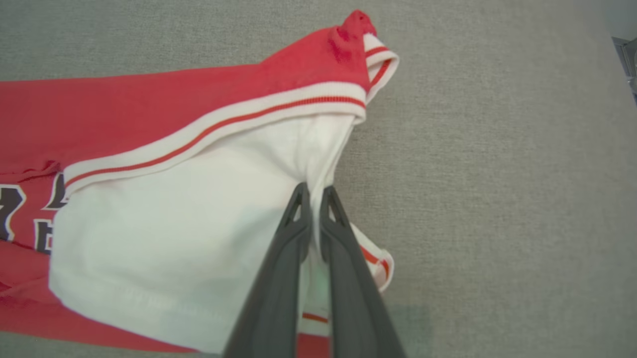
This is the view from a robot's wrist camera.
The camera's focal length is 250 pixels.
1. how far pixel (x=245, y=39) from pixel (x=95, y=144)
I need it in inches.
About 4.9 inches.
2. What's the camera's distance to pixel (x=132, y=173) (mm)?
About 149 millimeters.
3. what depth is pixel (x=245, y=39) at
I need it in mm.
About 177 millimeters.
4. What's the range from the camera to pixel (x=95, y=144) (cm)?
About 15.6 centimeters.
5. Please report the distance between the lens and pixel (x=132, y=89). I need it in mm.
About 165 millimeters.
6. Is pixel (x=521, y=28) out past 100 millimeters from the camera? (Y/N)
Y.
